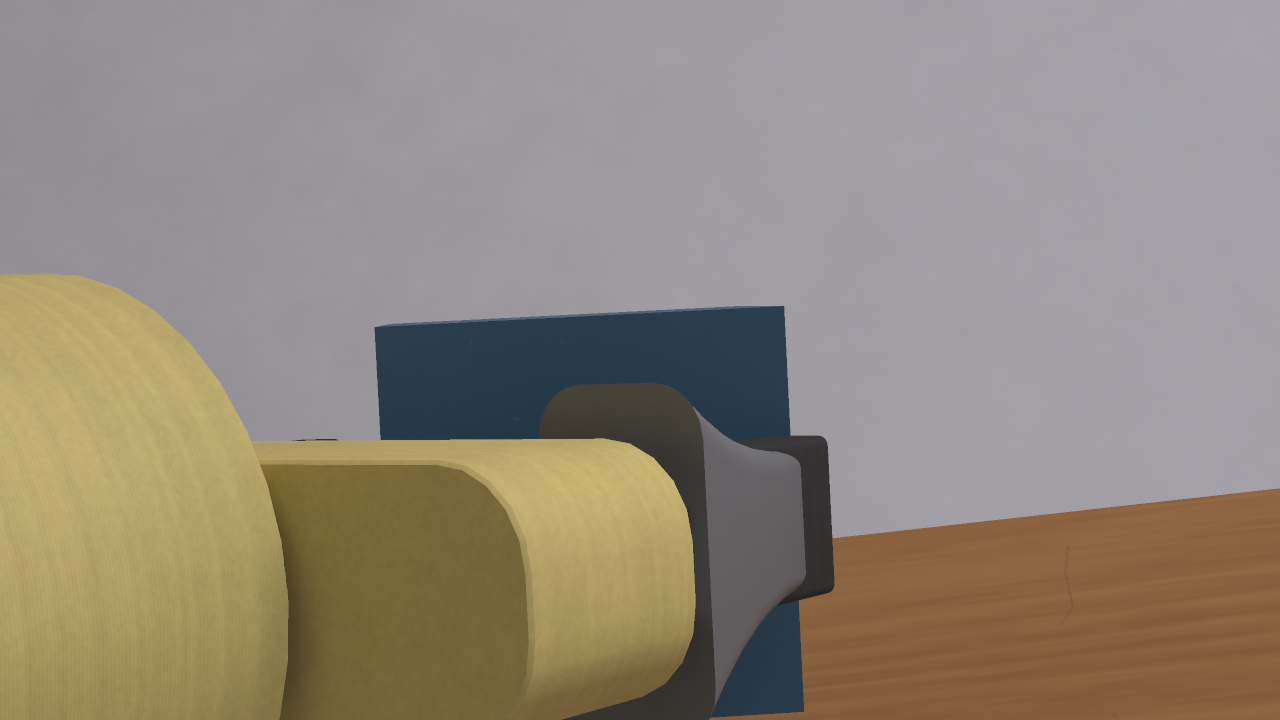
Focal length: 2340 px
[request] In the actual world, pixel x=127, y=585 is how far from pixel x=750, y=686? A rough figure will do. Tell me briefly.
[reply] roughly 11 centimetres
[request] Measure how far pixel x=200, y=249 and pixel x=712, y=246 are from each other. A rough figure will do. Tell me briefly.
[reply] Somewhere around 28 centimetres.
[request] What's the range from the camera to pixel x=127, y=585? A rough figure will do. Tell me briefly.
[reply] Around 22 centimetres.
[request] Camera-to-pixel x=200, y=249 range? A rough figure will do. Tell me briefly.
[reply] Approximately 127 centimetres.
[request] Checking: how far is pixel x=1031, y=561 from pixel x=651, y=302? A rough figure will do. Tell me briefly.
[reply] 79 centimetres
[request] Checking: how far is pixel x=712, y=246 from my camera right now? A rough figure will do. Tell me briefly.
[reply] Pixel x=712, y=246 sits about 127 centimetres away.
[request] camera to pixel x=651, y=302 distance pls
A rough figure will do. Tell me briefly.
[reply] I'd estimate 126 centimetres.
[request] Estimate how far from the lens pixel x=1031, y=561 is. A rough figure will do. Tell me briefly.
[reply] That's 47 centimetres.
